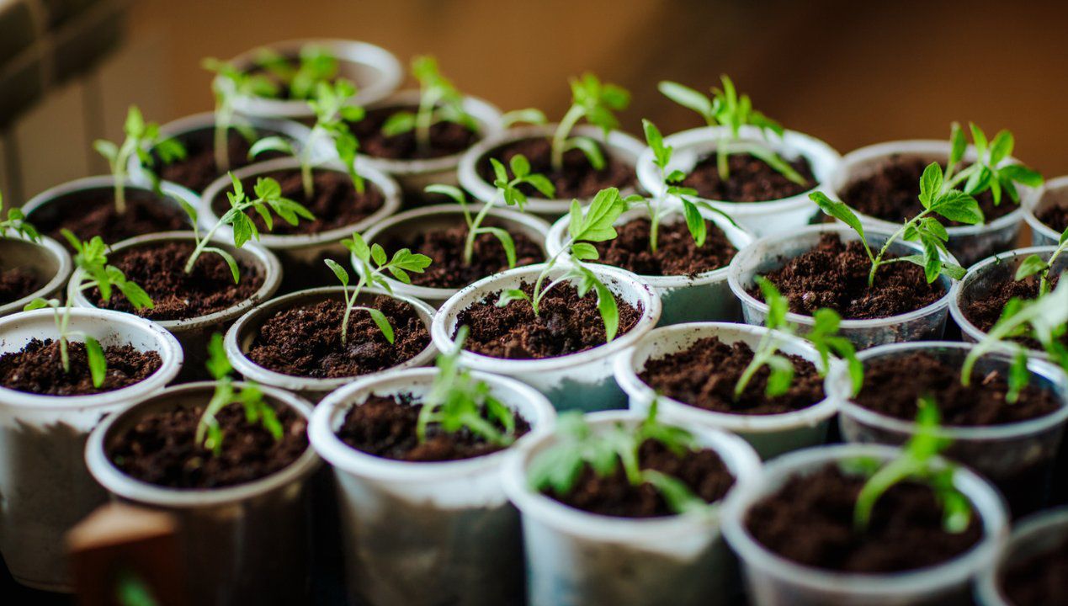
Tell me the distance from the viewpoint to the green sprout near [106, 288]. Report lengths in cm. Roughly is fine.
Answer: 48 centimetres
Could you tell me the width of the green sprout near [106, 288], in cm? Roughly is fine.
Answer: 4 centimetres
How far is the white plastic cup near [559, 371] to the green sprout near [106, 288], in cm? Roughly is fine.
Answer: 15 centimetres
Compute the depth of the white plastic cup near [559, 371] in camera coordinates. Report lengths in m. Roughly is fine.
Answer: 0.48 metres
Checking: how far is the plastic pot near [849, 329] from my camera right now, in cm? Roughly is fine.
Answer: 49 centimetres
